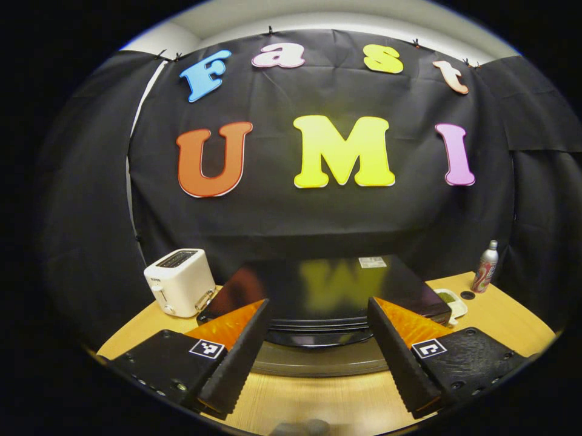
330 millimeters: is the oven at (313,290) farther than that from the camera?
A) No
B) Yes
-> A)
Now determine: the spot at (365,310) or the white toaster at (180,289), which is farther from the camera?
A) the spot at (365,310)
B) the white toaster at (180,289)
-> B)
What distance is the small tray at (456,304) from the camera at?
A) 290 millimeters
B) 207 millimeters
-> A)
